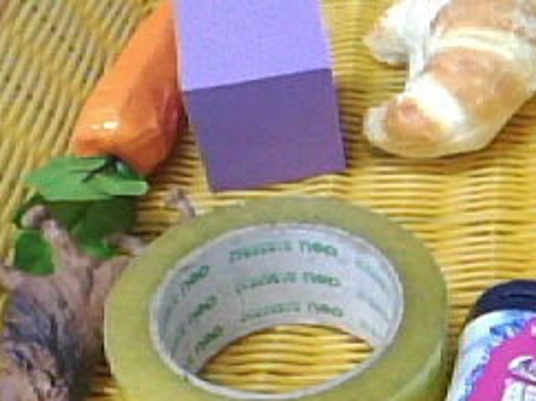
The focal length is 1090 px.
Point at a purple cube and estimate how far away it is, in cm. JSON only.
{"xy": [251, 40], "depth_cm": 43.9}
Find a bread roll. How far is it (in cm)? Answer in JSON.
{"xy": [468, 38], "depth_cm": 45.5}
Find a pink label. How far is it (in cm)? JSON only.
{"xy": [532, 393], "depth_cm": 32.6}
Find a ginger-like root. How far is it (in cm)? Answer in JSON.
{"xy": [49, 337], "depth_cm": 37.0}
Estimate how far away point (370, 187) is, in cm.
46.9
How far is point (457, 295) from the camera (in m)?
0.424
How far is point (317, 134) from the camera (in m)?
0.454
